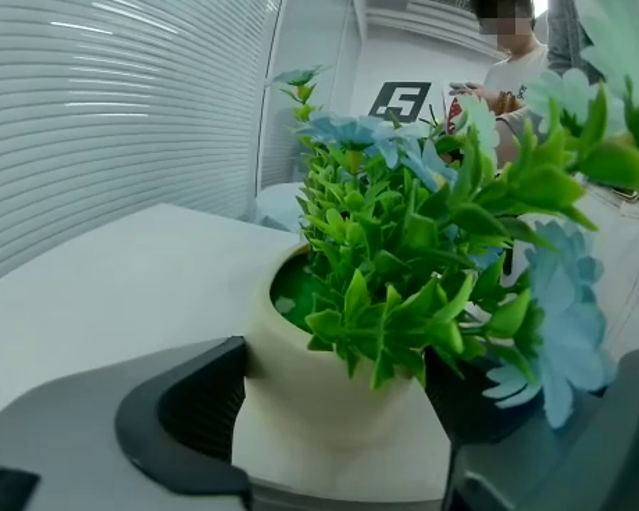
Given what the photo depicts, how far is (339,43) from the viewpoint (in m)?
1.239

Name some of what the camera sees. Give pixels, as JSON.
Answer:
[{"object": "potted flower", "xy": [322, 411]}]

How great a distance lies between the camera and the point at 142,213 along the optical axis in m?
0.356

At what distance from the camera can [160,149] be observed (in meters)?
0.418

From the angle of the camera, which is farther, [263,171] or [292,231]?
[263,171]

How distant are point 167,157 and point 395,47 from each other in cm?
326.5

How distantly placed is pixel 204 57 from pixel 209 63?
23 mm

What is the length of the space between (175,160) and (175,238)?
33.1 cm

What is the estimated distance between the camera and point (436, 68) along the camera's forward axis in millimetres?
1930

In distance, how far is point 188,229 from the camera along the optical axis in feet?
1.068

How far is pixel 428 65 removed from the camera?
6.376ft

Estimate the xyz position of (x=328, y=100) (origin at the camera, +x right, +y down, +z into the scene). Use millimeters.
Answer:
(56, -1284, 1470)

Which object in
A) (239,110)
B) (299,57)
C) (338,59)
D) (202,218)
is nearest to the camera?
(202,218)

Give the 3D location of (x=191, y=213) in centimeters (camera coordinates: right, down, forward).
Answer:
(-25.8, -8.0, 38.4)

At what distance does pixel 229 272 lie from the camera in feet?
0.818

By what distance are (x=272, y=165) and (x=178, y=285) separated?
92.5 cm

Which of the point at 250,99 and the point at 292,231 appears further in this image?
the point at 250,99

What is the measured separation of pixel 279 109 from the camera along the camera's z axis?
2.816 feet
